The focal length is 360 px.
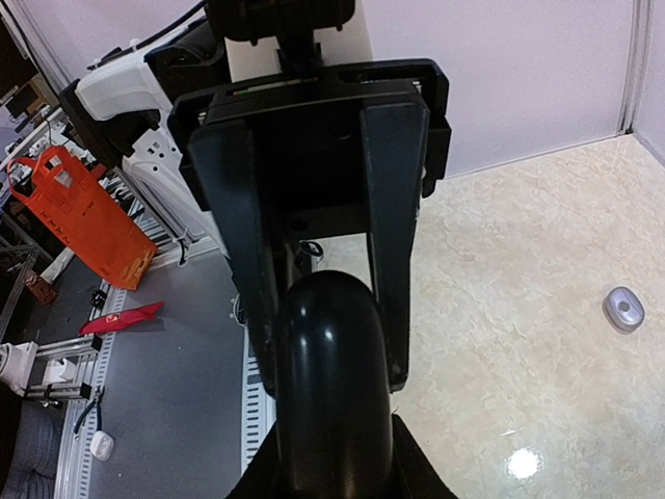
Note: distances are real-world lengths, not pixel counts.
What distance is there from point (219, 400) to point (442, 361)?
0.325 meters

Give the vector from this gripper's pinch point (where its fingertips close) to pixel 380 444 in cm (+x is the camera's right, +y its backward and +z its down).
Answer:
(0.8, 3.3, -1.5)

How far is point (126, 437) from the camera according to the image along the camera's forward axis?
0.476m

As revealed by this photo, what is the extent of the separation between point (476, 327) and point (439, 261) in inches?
4.83

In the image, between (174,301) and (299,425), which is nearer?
(299,425)

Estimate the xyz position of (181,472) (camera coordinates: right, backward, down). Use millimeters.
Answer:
(-224, -415, 329)

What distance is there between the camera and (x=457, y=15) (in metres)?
0.436

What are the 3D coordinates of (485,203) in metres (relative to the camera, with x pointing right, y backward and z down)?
(0.255, -0.557, -0.076)

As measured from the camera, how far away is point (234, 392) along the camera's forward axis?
481 mm

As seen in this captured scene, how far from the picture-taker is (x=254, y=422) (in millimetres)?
442

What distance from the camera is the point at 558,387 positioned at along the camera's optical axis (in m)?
0.346

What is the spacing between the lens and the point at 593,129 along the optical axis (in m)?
0.593

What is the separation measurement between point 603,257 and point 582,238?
0.150 feet

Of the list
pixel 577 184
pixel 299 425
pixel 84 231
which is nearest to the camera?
pixel 299 425

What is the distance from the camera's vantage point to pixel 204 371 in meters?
0.520

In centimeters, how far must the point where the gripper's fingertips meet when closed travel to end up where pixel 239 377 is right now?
44.9

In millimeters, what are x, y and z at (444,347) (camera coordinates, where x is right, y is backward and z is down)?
(143, -432, 129)

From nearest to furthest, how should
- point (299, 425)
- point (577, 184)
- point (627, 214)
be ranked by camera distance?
point (299, 425), point (627, 214), point (577, 184)

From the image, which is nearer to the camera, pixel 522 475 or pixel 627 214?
pixel 522 475

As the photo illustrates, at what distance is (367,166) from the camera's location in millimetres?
94

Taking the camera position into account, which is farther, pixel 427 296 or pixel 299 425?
pixel 427 296

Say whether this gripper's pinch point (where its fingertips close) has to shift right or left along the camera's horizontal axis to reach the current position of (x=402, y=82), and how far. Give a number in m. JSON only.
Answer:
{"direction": "right", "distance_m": 0.021}

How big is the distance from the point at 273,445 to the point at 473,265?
18.77 inches

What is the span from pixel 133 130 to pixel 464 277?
0.483 m

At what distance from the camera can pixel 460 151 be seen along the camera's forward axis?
2.058 feet

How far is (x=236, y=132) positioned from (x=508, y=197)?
0.560 meters

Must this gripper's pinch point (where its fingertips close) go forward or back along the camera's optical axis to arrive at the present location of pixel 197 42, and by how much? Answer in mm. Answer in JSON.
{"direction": "forward", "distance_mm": 101}
